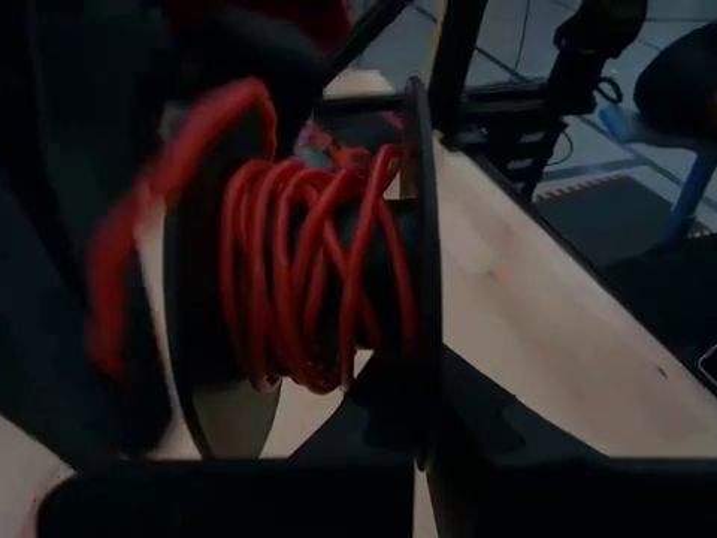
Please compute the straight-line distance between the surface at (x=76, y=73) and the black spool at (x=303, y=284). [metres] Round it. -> ~0.06 m
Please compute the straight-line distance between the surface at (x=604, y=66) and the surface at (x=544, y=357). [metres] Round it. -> ~0.52 m
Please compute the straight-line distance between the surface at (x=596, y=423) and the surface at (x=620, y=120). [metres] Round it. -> ~0.56 m
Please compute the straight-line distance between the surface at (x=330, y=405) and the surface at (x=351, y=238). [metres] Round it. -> ~0.25 m
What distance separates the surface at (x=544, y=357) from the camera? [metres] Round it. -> 0.37 m from the camera.
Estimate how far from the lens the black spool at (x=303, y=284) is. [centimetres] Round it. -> Somewhere near 10 cm.
